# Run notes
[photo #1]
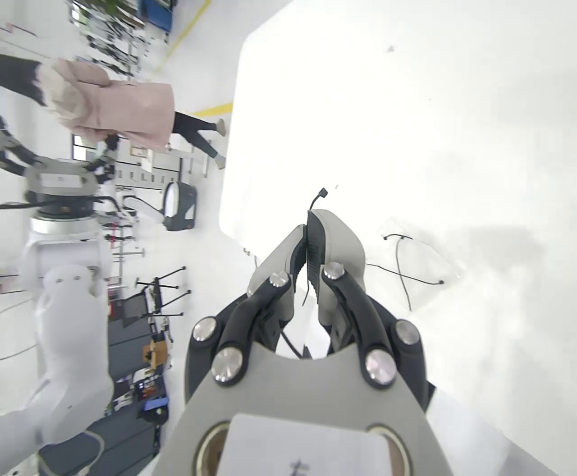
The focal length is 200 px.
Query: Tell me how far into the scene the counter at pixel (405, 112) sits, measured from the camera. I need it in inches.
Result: 10.6
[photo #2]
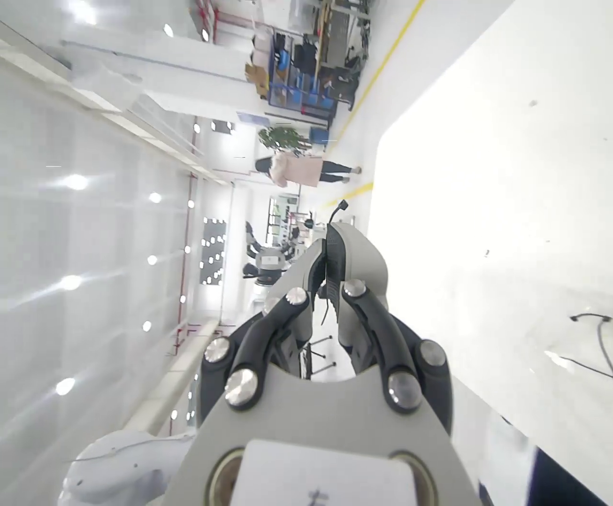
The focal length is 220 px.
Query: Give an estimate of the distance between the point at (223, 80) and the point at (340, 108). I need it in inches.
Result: 97.0
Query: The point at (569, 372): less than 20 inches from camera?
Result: Yes
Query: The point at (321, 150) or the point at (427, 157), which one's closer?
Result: point at (427, 157)
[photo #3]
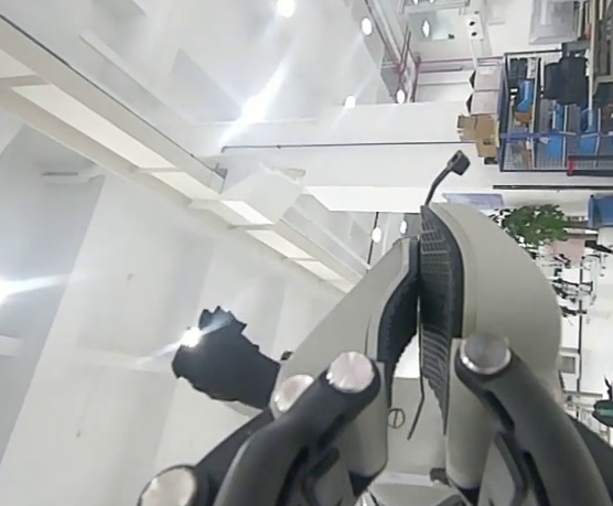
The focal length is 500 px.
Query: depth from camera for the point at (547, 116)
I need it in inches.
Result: 177.9
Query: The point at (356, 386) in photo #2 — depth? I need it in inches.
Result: 2.4
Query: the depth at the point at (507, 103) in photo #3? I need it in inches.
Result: 187.0
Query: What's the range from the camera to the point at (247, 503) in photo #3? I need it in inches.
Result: 2.9
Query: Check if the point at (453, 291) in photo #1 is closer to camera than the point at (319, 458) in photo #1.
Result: No
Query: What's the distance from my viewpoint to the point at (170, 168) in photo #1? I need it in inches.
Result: 125.1
